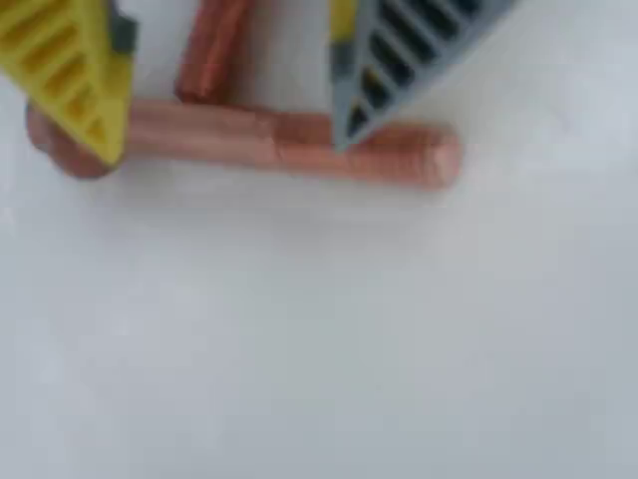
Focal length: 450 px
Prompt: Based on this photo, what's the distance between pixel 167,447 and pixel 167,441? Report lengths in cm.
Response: Roughly 0.2 cm in a straight line.

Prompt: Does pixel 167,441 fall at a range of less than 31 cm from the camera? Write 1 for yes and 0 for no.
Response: 1

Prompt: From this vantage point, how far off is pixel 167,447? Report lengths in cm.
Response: Looks like 14.1 cm.

